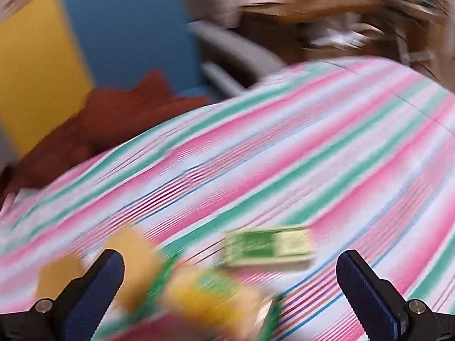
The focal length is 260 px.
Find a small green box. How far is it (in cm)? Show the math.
Location: (284, 247)
Edge pixels: (223, 249), (312, 246)
Size in pixels = √((312 − 223)² + (249 − 246)²) = 89 px
Real size ≈ 7.2 cm
Distance from the camera = focal length × real size / size in pixels = 260 × 7.2 / 89 = 21.0 cm
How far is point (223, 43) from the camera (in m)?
0.61
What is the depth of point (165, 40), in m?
0.74
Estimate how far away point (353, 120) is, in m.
0.32
